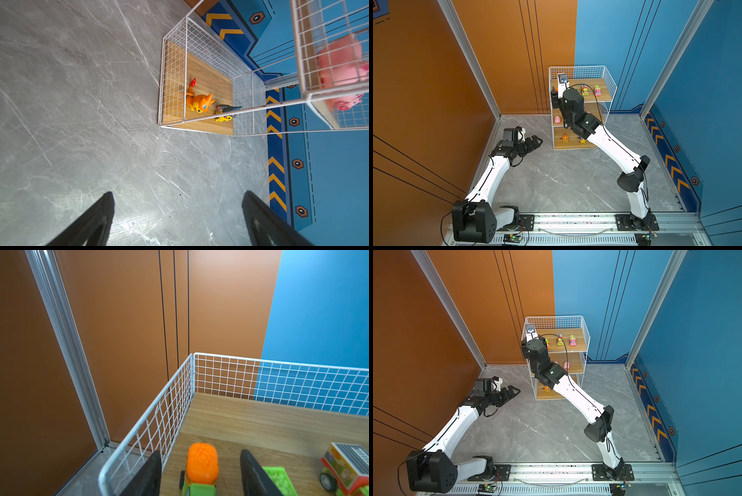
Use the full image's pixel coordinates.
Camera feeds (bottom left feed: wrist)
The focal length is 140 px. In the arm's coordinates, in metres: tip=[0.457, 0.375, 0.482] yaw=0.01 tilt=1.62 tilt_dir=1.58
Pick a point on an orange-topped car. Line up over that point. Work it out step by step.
Orange-topped car: at (201, 464)
Spot straight below the gripper: (199, 457)
Offset right in the picture: about 0.002 m
Offset up in the picture: about -0.003 m
Picture right, in the arm's axes = (cos(yaw), sin(yaw)) = (cos(0.01), sin(0.01)) = (1.000, 0.010)
Picture up, in the arm's axes = (-sin(yaw), cos(yaw)) = (-0.010, 1.000)
Move = offset right * picture right + offset up * picture up = 0.002 * (1.000, 0.010) + (-0.003) * (-0.010, 1.000) = (0.002, -0.003) m
New position = tip + move = (0.457, 0.375) + (0.002, -0.003) = (0.459, 0.372) m
Distance to move = sqrt(0.002^2 + (-0.003)^2) = 0.004 m
Lined up already (within 0.02 m)? 0.004 < 0.02, so yes
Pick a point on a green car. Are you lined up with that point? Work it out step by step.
Green car: at (278, 479)
Spot straight below the gripper: (199, 457)
Offset right in the picture: about 0.058 m
Offset up in the picture: about 0.001 m
Picture right, in the arm's axes = (cos(yaw), sin(yaw)) = (cos(0.01), sin(0.01)) = (1.000, 0.010)
Picture up, in the arm's axes = (-sin(yaw), cos(yaw)) = (-0.010, 1.000)
Move = offset right * picture right + offset up * picture up = 0.058 * (1.000, 0.010) + 0.001 * (-0.010, 1.000) = (0.058, 0.002) m
New position = tip + move = (0.457, 0.375) + (0.058, 0.002) = (0.515, 0.377) m
Distance to move = sqrt(0.058^2 + 0.002^2) = 0.058 m
Lined up (within 0.02 m)? 0.058 >= 0.02, so no
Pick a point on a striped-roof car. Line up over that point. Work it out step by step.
Striped-roof car: at (358, 469)
Spot straight below the gripper: (199, 457)
Offset right in the picture: about 0.119 m
Offset up in the picture: about 0.005 m, ignoring height (the point only appears below the landing spot because of the viewpoint)
Picture right, in the arm's axes = (cos(yaw), sin(yaw)) = (cos(0.01), sin(0.01)) = (1.000, 0.010)
Picture up, in the arm's axes = (-sin(yaw), cos(yaw)) = (-0.010, 1.000)
Move = offset right * picture right + offset up * picture up = 0.119 * (1.000, 0.010) + 0.005 * (-0.010, 1.000) = (0.119, 0.006) m
New position = tip + move = (0.457, 0.375) + (0.119, 0.006) = (0.576, 0.381) m
Distance to move = sqrt(0.119^2 + 0.006^2) = 0.119 m
Lined up already (within 0.02 m)? 0.119 >= 0.02, so no
